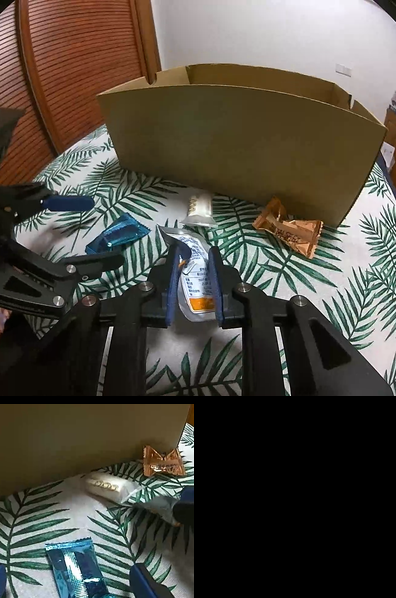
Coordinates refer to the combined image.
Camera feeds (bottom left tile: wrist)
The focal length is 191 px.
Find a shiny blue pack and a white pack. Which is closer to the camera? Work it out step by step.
Shiny blue pack: at (78, 581), depth ≈ 12.0 cm
White pack: at (108, 487), depth ≈ 16.7 cm
Depths: 12.0 < 16.7
Closer to the camera: shiny blue pack
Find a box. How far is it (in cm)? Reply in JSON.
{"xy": [46, 427], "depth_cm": 14.2}
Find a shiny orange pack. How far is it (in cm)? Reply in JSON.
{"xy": [163, 463], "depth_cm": 19.2}
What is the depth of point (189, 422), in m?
1.102
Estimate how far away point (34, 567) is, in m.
0.139
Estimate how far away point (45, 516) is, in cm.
16.9
